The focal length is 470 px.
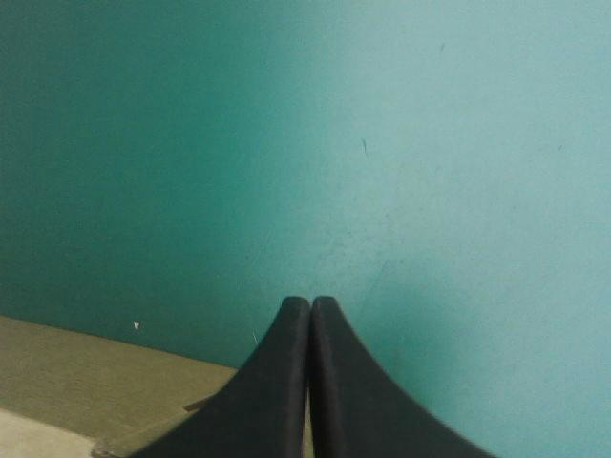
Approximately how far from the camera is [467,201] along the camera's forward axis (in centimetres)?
30.2

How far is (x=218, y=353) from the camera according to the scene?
0.322 m

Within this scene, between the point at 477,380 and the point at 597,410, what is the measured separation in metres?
0.064

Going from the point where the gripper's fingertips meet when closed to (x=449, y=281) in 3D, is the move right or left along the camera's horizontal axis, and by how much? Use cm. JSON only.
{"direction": "right", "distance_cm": 8.9}

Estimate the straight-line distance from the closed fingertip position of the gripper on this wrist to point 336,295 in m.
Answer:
0.192

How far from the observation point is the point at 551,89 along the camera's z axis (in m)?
0.300

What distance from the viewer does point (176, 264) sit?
1.114 feet

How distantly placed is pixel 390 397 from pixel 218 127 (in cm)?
29.6

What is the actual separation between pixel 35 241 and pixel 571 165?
38.1 cm

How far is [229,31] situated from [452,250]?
0.743 ft

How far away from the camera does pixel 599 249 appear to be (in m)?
0.281

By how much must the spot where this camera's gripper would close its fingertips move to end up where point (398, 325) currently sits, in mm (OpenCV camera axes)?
(58, 43, 177)

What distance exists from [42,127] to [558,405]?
410 mm

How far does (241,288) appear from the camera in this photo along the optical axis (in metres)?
0.326

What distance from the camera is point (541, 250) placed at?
28.7 cm

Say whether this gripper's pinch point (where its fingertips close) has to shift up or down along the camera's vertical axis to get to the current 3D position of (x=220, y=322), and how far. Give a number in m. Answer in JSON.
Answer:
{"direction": "down", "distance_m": 0.047}

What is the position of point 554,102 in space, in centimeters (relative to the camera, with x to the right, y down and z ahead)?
(15.7, -6.6, 29.9)

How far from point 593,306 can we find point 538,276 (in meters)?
0.033

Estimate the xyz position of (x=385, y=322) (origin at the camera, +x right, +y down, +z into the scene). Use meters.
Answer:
(0.051, 0.074, 0.301)

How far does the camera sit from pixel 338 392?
7.7 cm

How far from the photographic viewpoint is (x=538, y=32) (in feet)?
1.008

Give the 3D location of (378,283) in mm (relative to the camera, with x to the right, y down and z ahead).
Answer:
(48, 50, 306)
